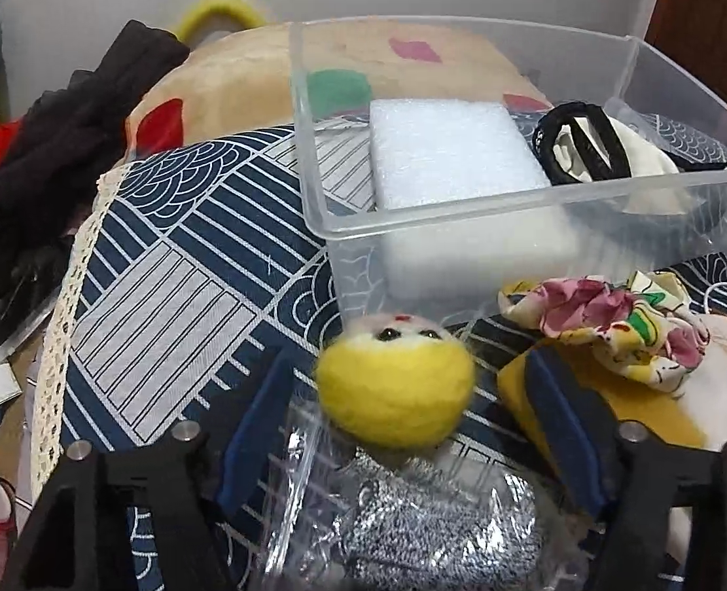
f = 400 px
What's the range from the camera to the black-and-white cloth at [598, 151]? Answer in a sentence. In camera coordinates, the black-and-white cloth at [598, 151] has a depth of 18.8 centimeters.
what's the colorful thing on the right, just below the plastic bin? a floral scrunchie
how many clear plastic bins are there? there is one clear plastic bin.
Given the yellow sponge at [658, 401] and the white foam block at [462, 158], return the one farther from the camera. Answer in a sentence. For the yellow sponge at [658, 401] versus the white foam block at [462, 158], the deeper object is the white foam block.
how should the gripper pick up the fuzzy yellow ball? close gently around its sides so the soft felt doesn't get squashed.
If I'm looking through this camera, how far away is the yellow felt doll at [396, 387]? Answer in a sentence. Measured from the camera, the yellow felt doll at [396, 387] is 10.2 centimeters away.
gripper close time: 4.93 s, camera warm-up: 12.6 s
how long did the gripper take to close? the gripper took 4.93 s to close.
Estimate how far from the lens the floral cloth at [605, 321] is. Answer in a sentence. The floral cloth at [605, 321] lies at roughly 9.5 centimeters from the camera.
